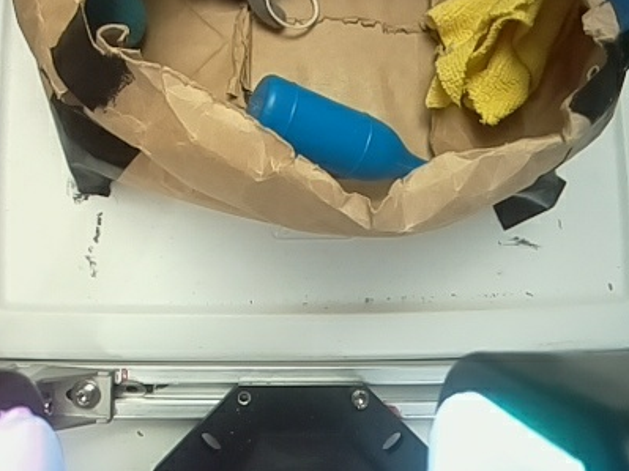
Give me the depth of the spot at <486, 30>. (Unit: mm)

259 millimetres

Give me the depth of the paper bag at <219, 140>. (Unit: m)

0.166 metres

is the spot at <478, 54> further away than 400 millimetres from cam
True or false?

false

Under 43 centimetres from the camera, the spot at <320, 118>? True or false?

true

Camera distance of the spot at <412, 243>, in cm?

29.5 centimetres

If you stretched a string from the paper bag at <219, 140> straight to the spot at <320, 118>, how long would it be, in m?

0.090 metres

